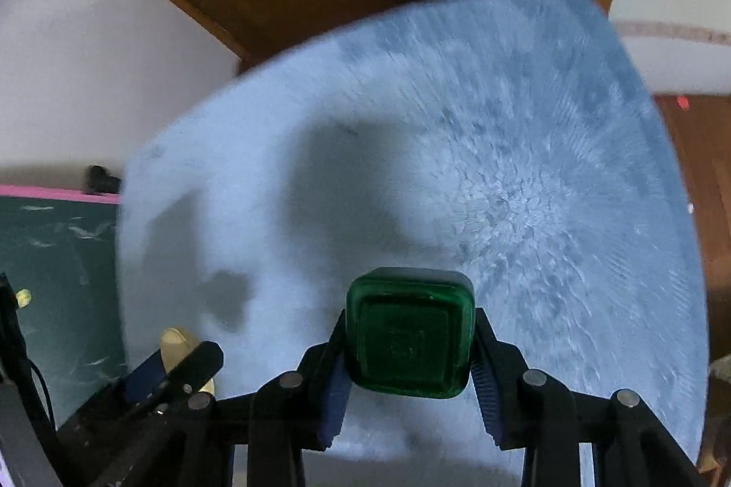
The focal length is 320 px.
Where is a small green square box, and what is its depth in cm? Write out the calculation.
Pixel: (409, 321)
Edge pixels: (345, 328), (472, 336)
Apparent size = √((472 − 345)² + (336 − 328)²) = 127 px
Real size ≈ 3.7 cm
Depth = focal length × real size / apparent size = 320 × 3.7 / 127 = 9.3 cm
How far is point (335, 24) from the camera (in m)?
1.13
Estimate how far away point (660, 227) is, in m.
0.17
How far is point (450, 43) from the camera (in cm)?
23.3
